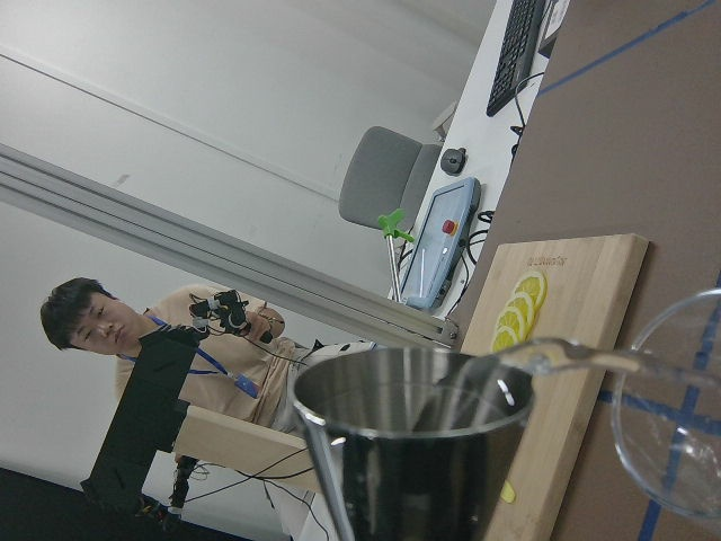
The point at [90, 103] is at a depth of two hundred forty-one centimetres.
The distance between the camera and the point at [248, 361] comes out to one hundred seventy-two centimetres.
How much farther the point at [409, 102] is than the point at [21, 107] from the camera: forty-eight centimetres.
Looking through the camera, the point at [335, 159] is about two hundred seventy centimetres away.
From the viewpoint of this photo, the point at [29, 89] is two hundred thirty-six centimetres away.
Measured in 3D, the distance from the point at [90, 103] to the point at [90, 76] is thirteen centimetres.
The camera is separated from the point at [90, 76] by two hundred forty-two centimetres.
